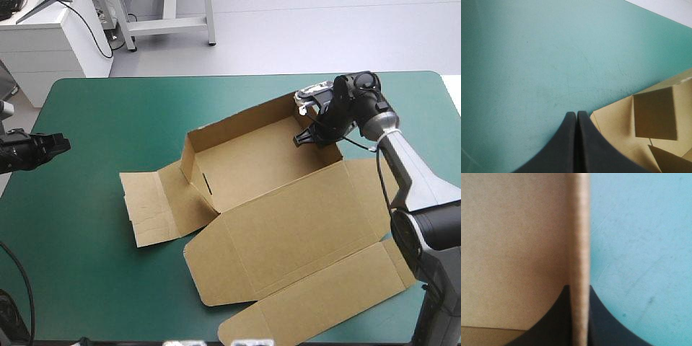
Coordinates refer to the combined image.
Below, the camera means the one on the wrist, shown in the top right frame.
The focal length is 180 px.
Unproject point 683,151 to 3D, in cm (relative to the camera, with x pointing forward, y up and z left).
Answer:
(45.6, -18.8, -27.4)

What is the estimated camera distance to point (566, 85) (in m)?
0.383

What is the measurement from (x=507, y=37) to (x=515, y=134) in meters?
0.189

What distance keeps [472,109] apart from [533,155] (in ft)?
0.406

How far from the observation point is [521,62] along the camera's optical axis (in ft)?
1.164

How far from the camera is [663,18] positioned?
2.278 feet

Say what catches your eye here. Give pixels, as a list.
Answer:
- box (654, 113)

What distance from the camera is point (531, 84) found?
34.8 cm

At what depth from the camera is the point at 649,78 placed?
20.44 inches

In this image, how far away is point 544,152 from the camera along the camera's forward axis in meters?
0.072

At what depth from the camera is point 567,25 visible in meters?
0.451

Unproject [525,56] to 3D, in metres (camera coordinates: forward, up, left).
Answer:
(0.364, 0.043, 0.102)

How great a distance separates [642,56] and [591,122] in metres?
0.497

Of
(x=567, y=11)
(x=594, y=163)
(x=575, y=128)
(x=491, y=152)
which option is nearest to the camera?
(x=594, y=163)

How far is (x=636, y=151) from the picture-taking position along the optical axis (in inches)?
15.30

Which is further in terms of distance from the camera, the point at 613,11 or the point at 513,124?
the point at 613,11

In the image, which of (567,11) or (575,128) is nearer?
(575,128)

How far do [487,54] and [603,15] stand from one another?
1.149ft
